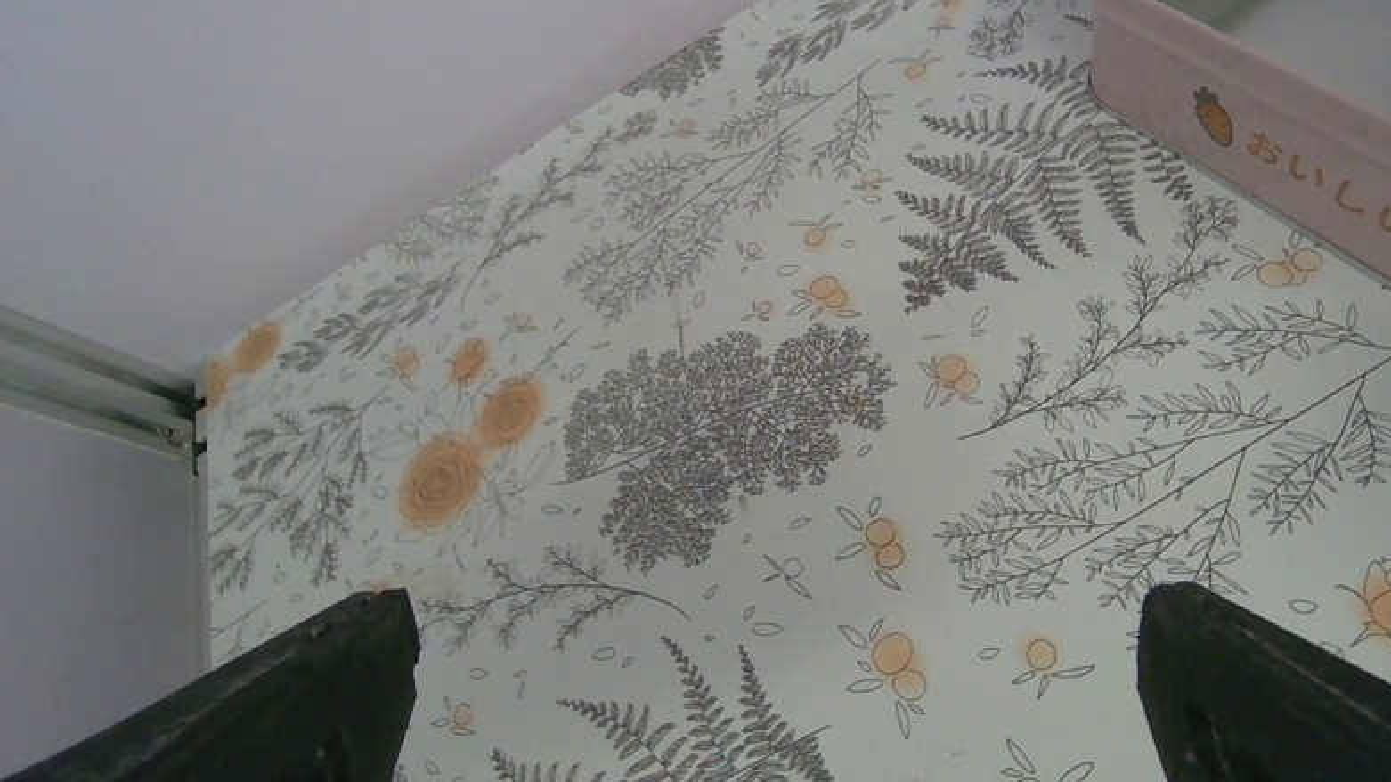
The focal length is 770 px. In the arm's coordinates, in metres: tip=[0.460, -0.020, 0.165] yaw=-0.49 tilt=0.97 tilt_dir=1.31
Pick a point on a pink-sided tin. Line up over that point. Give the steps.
Pink-sided tin: pixel (1283, 141)
Going straight down, the gripper lands at: (943, 706)
Error right in the image ≈ 0.121 m
Error up in the image ≈ 0.146 m
Image right, in the arm's axes = (cos(yaw), sin(yaw)) = (cos(-0.49), sin(-0.49)) = (0.882, -0.471)
Image up, in the arm's axes = (-sin(yaw), cos(yaw)) = (0.471, 0.882)
Move = error right × image right + error up × image up = 0.121 × (0.882, -0.471) + 0.146 × (0.471, 0.882) = (0.175, 0.072) m
New position = tip + move = (0.460, -0.020) + (0.175, 0.072) = (0.635, 0.052) m
Length of the move = √(0.175² + 0.072²) = 0.189 m
Lined up before the move (within 0.02 m)? 0.189 ≥ 0.02, so no
